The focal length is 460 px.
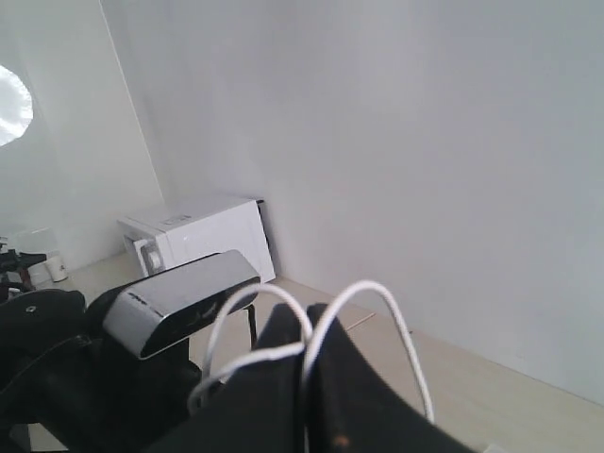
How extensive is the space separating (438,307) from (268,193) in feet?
1.895

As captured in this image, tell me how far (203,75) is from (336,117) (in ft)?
1.981

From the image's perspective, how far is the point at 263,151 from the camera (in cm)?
122.5

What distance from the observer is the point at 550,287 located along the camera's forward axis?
668 millimetres

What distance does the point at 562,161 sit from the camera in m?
0.598

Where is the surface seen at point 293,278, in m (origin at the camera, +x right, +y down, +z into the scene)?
(-0.021, 0.201, 1.318)

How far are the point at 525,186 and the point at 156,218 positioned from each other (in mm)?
1035

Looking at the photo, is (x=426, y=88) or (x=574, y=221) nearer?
(x=574, y=221)

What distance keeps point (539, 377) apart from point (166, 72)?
1.404 meters

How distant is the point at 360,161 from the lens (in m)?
0.917

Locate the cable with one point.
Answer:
(366, 285)

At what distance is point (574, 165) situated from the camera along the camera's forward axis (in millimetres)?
587

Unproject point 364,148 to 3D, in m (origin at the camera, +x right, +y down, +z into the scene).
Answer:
(0.124, -0.114, 0.894)

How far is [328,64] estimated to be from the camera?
2.958ft

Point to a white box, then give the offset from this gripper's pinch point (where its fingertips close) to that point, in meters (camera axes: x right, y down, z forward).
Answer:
[199,237], offset (-0.265, 0.043, 1.096)

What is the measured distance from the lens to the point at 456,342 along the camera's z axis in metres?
0.862

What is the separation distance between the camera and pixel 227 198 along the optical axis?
1401mm

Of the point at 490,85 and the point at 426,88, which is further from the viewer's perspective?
the point at 426,88

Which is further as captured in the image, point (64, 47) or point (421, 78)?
point (64, 47)
